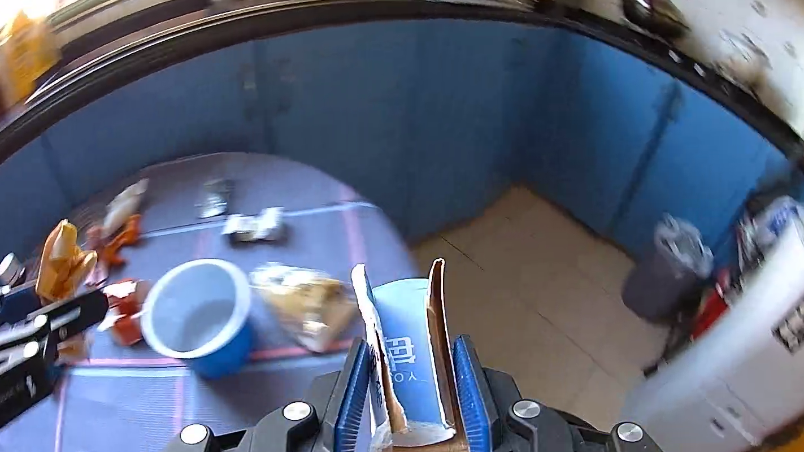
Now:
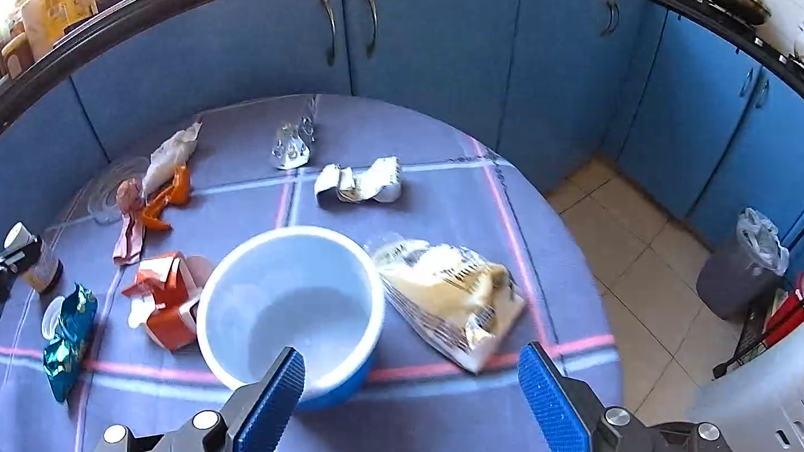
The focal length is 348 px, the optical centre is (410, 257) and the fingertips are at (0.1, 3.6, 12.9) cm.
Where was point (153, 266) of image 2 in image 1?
[116, 288]
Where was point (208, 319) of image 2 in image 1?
[151, 317]
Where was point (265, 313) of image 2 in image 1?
[187, 317]
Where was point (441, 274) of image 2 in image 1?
[294, 287]
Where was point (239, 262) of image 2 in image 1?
[167, 284]
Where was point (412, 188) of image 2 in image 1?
[292, 229]
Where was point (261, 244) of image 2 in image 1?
[180, 272]
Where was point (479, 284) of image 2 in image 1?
[315, 292]
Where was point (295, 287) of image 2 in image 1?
[203, 300]
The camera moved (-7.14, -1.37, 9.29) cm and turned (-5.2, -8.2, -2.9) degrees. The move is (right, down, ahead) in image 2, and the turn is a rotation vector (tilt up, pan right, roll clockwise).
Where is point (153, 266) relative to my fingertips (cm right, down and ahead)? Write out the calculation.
Match in image 1: (116, 288)
Lens distortion: too large to triangulate
Estimated depth: about 17.7 cm
Right of the camera: about -16.4 cm
Down from the camera: about 0.6 cm
From the fingertips = (right, down, depth) - fingertips = (-16.4, 0.6, 17.7) - (0.1, 3.6, 12.9) = (-16.5, -3.0, 4.8) cm
Between the fingers? no
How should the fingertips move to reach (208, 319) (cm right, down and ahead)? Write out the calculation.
Match in image 1: (151, 317)
Lens distortion: too large to triangulate
Estimated depth: about 13.8 cm
Right of the camera: about -9.2 cm
Down from the camera: about 2.8 cm
From the fingertips = (right, down, depth) - fingertips = (-9.2, 2.8, 13.8) - (0.1, 3.6, 12.9) = (-9.3, -0.8, 0.9) cm
Between the fingers? no
